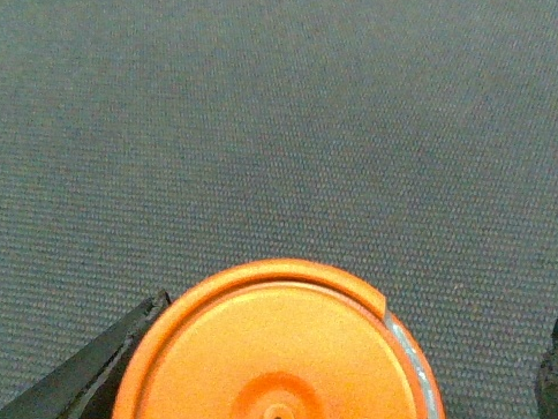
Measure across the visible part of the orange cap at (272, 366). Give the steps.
Physical size ≈ 4.8 cm
Endpoints: (128, 366), (428, 366)
Size in the image = 428 − 128 = 300 px
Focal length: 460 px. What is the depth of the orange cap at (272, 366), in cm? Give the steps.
Depth = focal length × physical size ÷ size in the image = 460 × 4.8 ÷ 300 = 7.4 cm
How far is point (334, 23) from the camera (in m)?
0.217
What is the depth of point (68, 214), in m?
0.174
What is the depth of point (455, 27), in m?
0.212
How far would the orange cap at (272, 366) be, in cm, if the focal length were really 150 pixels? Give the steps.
Depth = focal length × physical size ÷ size in the image = 150 × 4.8 ÷ 300 = 2.4 cm
